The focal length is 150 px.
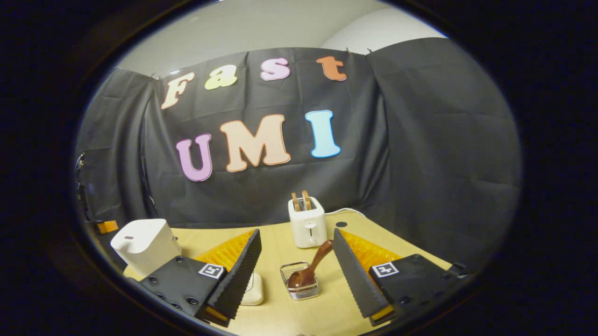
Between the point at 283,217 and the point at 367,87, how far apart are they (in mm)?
1174

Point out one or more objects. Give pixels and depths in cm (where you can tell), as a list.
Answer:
- wire chopstick holder (303,291)
- white toaster (307,226): 49.9 cm
- wooden spoon (312,267): 28.1 cm
- wooden table (280,242): 58.0 cm

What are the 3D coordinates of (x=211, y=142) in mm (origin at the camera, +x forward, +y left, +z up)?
(790, 526, 206)

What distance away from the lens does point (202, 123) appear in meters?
0.76

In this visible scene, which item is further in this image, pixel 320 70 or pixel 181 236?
pixel 320 70

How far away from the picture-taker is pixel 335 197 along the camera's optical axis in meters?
0.90

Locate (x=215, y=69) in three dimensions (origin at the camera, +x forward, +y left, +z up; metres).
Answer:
(0.720, 0.611, 0.850)

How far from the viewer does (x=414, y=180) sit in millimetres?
731

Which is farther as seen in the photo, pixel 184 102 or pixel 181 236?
pixel 184 102

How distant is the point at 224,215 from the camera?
0.85 meters

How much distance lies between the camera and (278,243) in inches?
22.75

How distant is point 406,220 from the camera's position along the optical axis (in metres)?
0.79

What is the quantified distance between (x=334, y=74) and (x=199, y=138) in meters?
1.02

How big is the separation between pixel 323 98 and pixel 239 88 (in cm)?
55.6

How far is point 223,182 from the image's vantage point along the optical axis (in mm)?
833

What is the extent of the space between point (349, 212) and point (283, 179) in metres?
0.45

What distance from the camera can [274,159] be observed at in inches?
34.32
